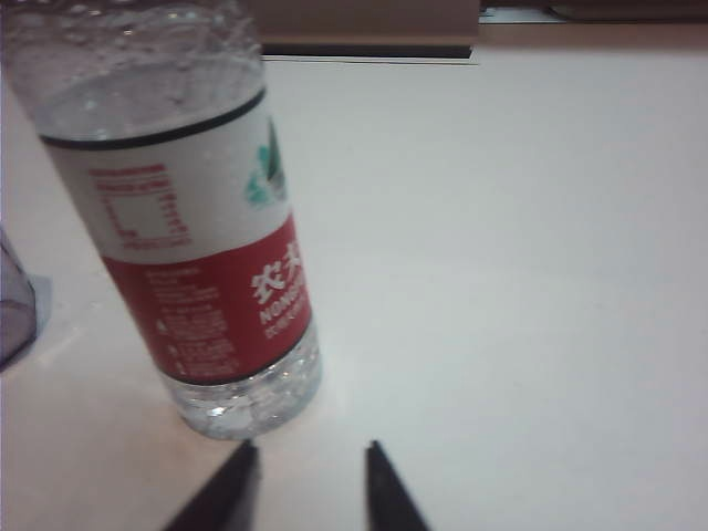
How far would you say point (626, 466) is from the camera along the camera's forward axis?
7.07 inches

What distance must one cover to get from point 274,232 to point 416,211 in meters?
0.183

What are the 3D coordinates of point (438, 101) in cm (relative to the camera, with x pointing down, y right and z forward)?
(-14.7, 7.1, 45.6)

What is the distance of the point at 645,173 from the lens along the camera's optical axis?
33.3cm

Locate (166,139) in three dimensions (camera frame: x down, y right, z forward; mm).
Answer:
(-28, -44, 114)

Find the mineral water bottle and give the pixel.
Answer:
(188, 245)

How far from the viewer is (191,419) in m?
0.190

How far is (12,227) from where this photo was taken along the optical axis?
33.9 centimetres

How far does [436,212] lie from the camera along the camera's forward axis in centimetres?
31.4

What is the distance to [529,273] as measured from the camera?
264mm

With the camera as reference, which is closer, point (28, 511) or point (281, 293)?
point (281, 293)

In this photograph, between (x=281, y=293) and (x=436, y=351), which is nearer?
(x=281, y=293)

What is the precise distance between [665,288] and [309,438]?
0.186 metres

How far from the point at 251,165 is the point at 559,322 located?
0.556 feet

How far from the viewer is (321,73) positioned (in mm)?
541

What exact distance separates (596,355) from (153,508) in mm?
187

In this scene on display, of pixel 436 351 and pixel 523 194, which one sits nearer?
pixel 436 351

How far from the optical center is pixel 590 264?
26.6 cm
